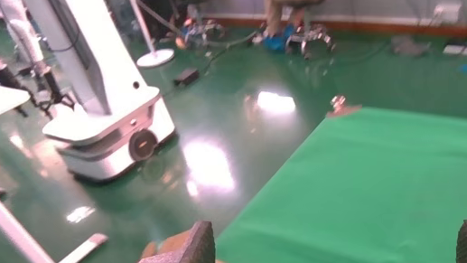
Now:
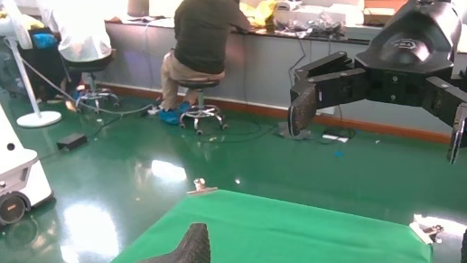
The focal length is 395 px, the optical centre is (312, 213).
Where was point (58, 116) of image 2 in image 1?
[170, 54]
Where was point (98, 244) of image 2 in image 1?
[218, 179]
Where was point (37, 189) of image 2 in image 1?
[162, 126]
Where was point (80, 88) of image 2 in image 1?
[188, 22]
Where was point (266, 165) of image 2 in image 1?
[382, 88]
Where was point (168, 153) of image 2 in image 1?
[276, 82]
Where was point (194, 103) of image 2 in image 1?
[300, 25]
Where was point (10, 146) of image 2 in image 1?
[135, 85]
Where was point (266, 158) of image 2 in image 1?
[381, 79]
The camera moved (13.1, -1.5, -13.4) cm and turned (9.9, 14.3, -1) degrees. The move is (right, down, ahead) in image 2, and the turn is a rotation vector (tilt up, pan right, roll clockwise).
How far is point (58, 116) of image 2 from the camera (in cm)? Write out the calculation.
In image 1: (170, 54)
Lens distortion: small
With the camera's turn undone = (170, 54) rotated by (-9.9, -14.3, 1) degrees = (60, 111)
Disparity in y = 111 − 116 = -5 px, too small to triangulate
Depth by eye ≈ 331.3 cm
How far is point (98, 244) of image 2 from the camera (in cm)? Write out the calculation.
In image 1: (218, 179)
Lens distortion: small
With the camera's turn undone = (218, 179) rotated by (-9.9, -14.3, 1) degrees = (105, 245)
Disparity in x = 105 − 98 = 7 px, too small to triangulate
Depth by eye ≈ 196.7 cm
